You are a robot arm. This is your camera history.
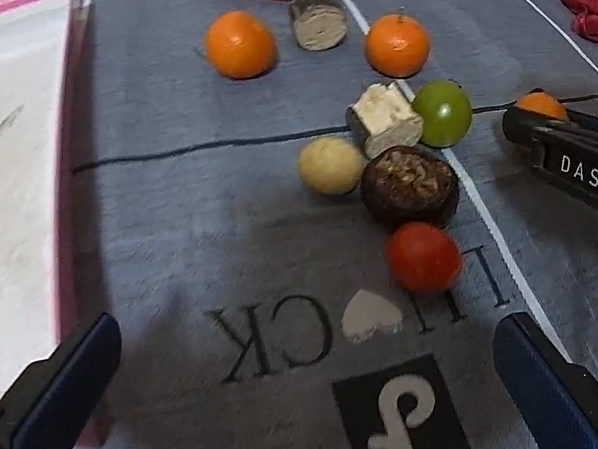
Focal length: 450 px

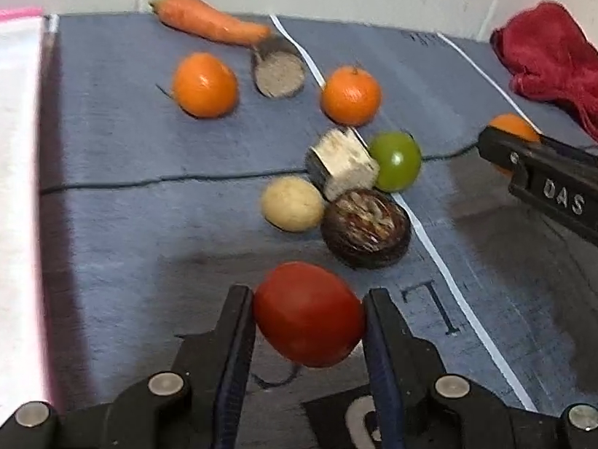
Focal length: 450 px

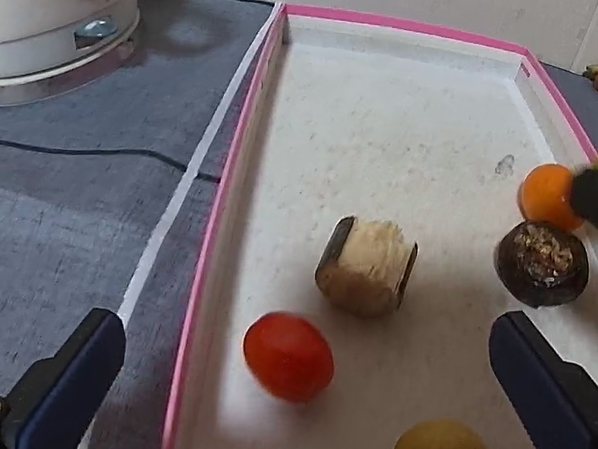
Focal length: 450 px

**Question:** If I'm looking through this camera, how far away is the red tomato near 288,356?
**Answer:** ~12.6 cm

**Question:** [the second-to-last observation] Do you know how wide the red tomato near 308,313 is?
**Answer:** ~3.1 cm

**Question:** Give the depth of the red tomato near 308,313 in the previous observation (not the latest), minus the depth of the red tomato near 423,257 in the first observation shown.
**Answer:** -5.5 cm

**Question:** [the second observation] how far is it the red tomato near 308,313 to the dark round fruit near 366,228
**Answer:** ~9.9 cm

